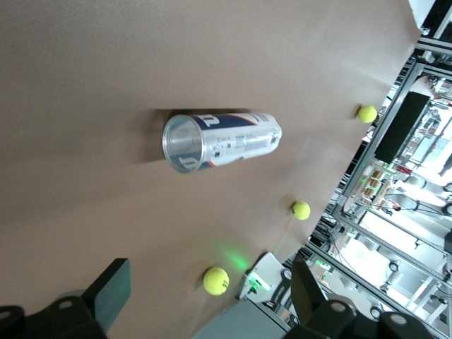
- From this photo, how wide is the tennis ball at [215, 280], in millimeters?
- 65 millimetres
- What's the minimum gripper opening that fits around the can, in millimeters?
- 71 millimetres
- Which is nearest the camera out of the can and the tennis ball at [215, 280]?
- the can
